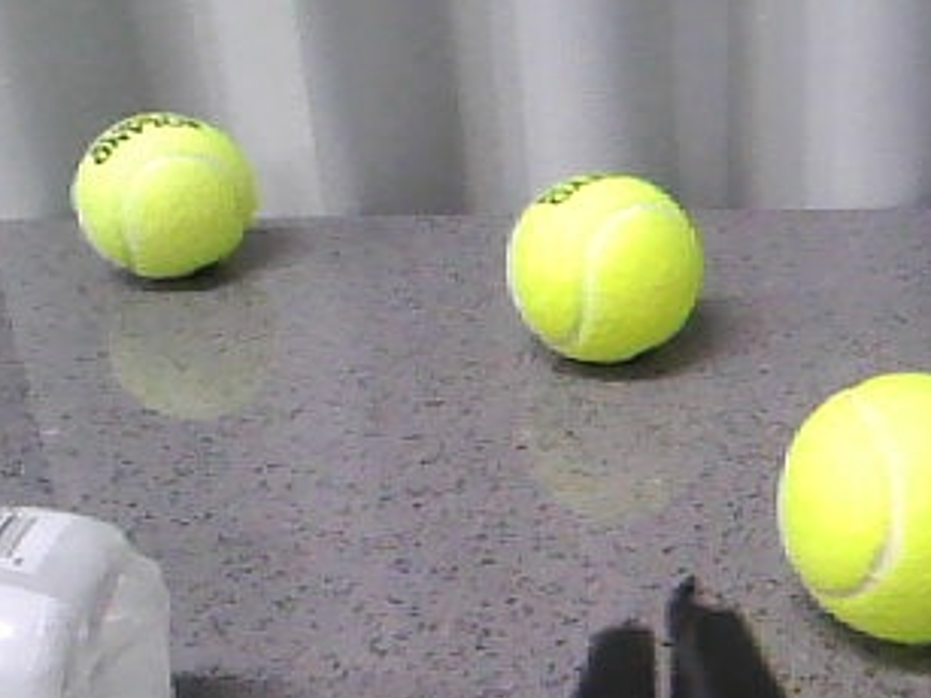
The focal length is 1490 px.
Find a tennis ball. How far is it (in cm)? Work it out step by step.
Pixel: (914, 493)
Endpoints: (914, 374), (914, 641)
Size in pixels = 641 - 374 = 267 px
Actual size ~ 6.5 cm
Distance from the camera = focal length * actual size / size in pixels = 1490 * 6.5 / 267 = 36.3 cm
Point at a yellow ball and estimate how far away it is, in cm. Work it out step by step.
Pixel: (165, 189)
Endpoints: (74, 195), (256, 195)
Size in pixels = 256 - 74 = 182 px
Actual size ~ 7.0 cm
Distance from the camera = focal length * actual size / size in pixels = 1490 * 7.0 / 182 = 57.3 cm
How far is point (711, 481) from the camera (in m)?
0.460
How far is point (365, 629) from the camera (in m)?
0.395
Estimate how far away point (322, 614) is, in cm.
40.3
